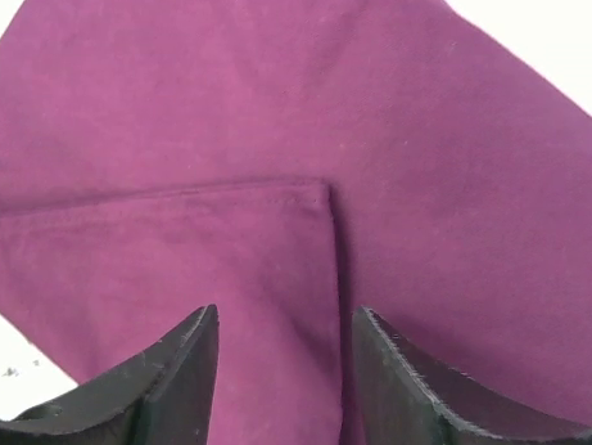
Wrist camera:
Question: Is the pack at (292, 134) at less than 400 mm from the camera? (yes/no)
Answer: yes

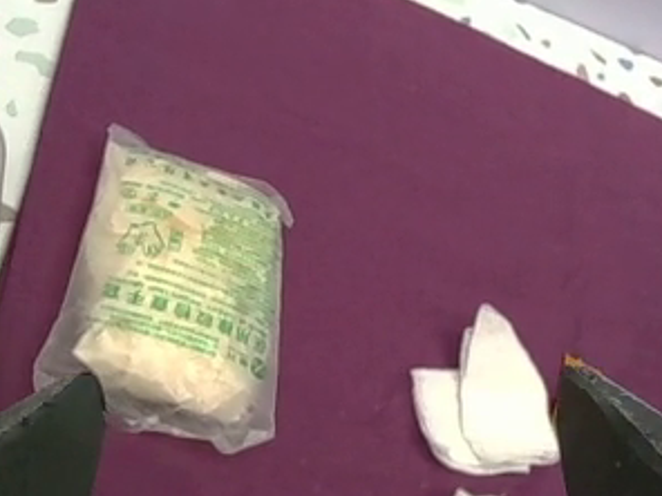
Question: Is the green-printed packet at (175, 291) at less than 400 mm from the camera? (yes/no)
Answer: yes

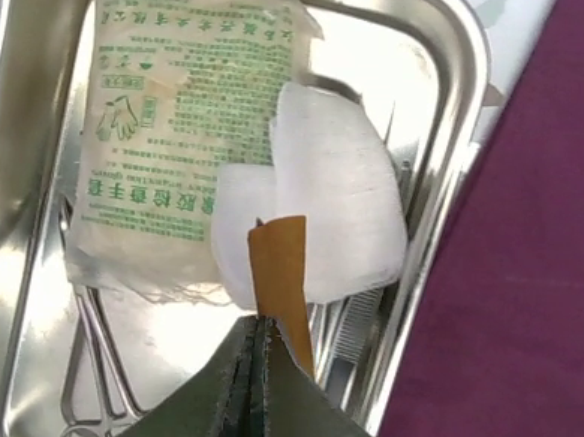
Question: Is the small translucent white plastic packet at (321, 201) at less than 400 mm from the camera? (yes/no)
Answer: yes

